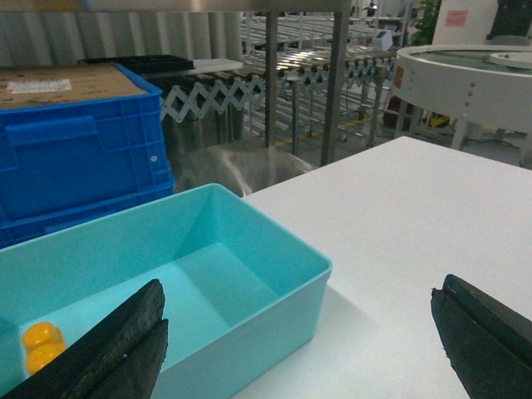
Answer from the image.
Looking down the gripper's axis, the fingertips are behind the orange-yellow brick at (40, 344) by 0.131 metres.
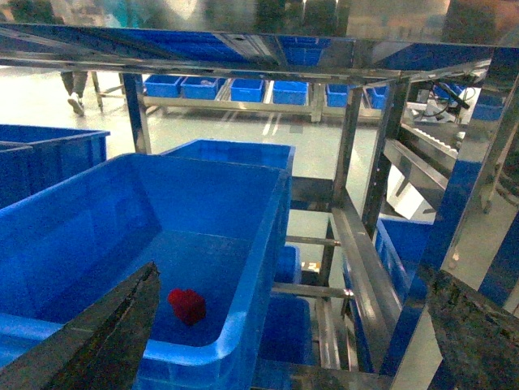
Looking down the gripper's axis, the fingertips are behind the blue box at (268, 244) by 0.227 metres.
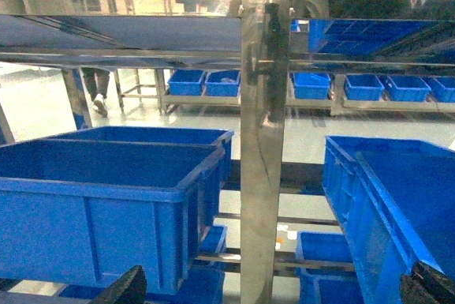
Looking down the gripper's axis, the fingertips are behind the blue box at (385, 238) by 0.259 metres.
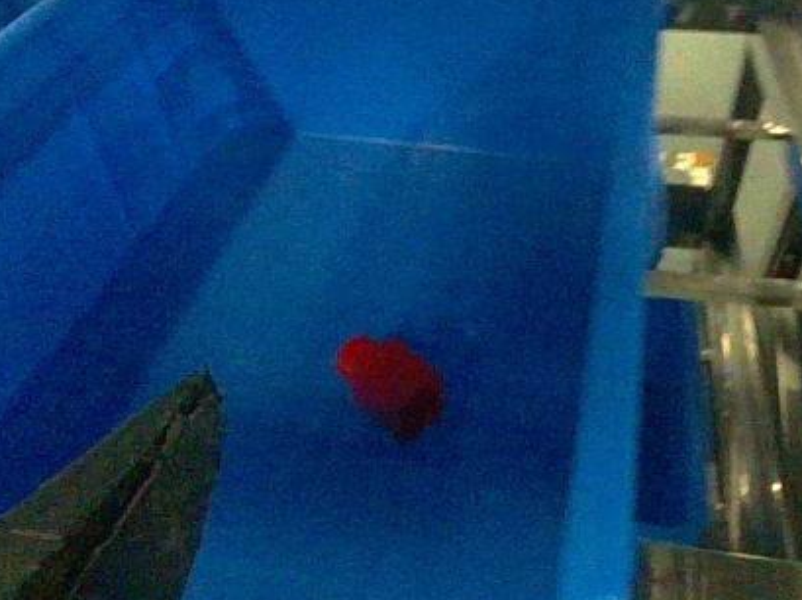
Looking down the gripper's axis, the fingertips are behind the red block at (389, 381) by 0.224 metres.
